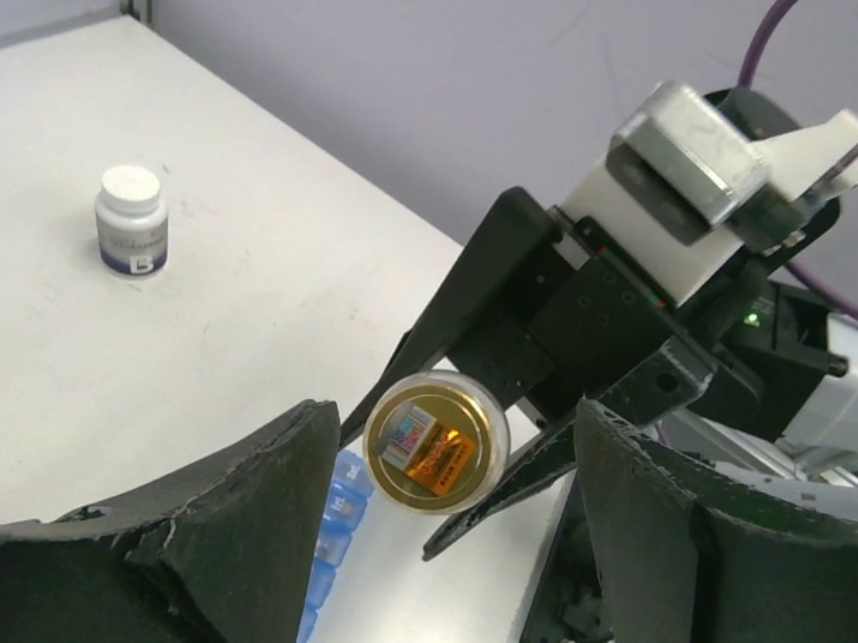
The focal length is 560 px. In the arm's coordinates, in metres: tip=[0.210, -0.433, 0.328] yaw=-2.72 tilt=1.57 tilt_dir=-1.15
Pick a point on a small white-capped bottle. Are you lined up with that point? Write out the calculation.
Small white-capped bottle: pixel (130, 207)
Going straight down, the gripper lands at: (407, 466)
Offset right in the image ≈ -0.174 m
Offset up in the image ≈ 0.255 m
Image right, in the arm's axes = (cos(yaw), sin(yaw)) = (cos(-2.72), sin(-2.72)) = (-0.912, -0.409)
Image up, in the arm's axes = (-sin(yaw), cos(yaw)) = (0.409, -0.912)
Move = offset right × image right + offset up × image up = -0.174 × (-0.912, -0.409) + 0.255 × (0.409, -0.912) = (0.263, -0.161) m
New position = tip + move = (0.210, -0.433) + (0.263, -0.161) = (0.473, -0.594) m
Distance to move = √(0.263² + (-0.161)²) = 0.308 m
Lined up (within 0.02 m)? 0.308 ≥ 0.02, so no
